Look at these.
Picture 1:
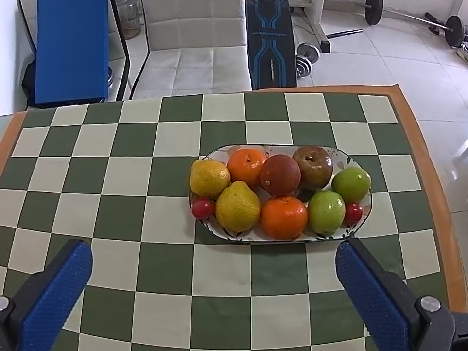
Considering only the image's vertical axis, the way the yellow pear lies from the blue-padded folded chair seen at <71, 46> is down.
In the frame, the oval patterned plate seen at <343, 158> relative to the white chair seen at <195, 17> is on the right.
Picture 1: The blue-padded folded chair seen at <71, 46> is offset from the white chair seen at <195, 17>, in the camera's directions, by 434 mm to the left, 135 mm down and 119 mm back.
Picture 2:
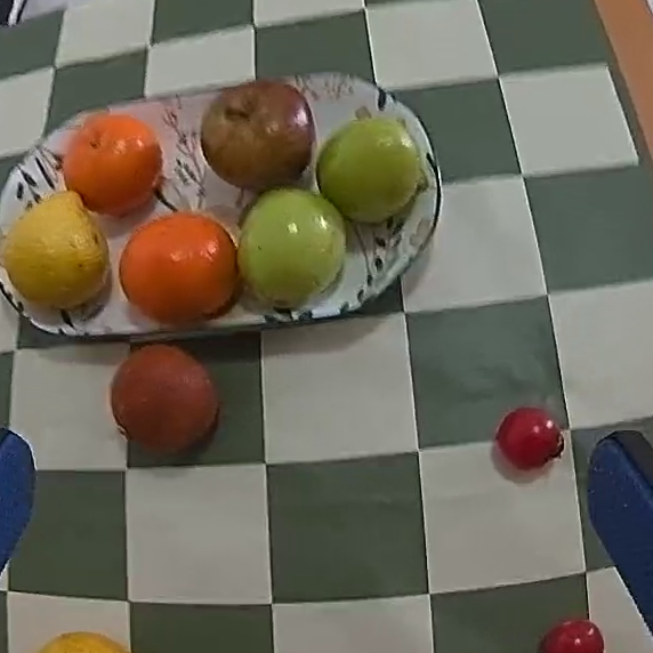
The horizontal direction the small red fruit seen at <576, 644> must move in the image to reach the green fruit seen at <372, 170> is left.
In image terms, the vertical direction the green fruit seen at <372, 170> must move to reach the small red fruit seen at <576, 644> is down.
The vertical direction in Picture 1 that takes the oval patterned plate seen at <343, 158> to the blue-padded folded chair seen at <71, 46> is up.
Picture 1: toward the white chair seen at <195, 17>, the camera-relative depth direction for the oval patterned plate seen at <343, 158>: farther
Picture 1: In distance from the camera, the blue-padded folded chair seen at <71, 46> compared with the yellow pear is farther.
